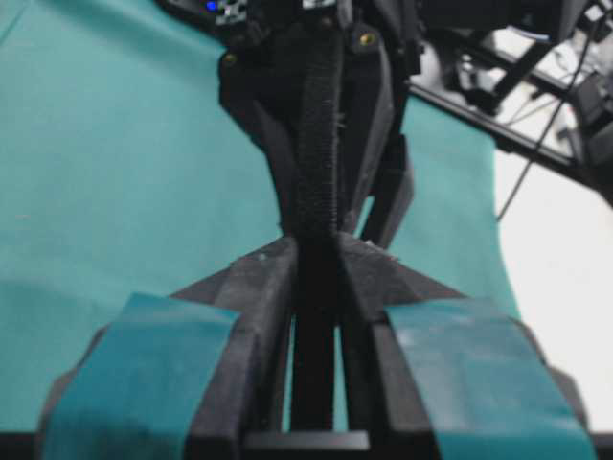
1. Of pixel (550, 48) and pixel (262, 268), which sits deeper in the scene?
Pixel (550, 48).
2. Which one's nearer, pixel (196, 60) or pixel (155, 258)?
Pixel (155, 258).
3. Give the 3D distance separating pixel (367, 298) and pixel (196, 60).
453 mm.
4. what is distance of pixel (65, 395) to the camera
64 mm.
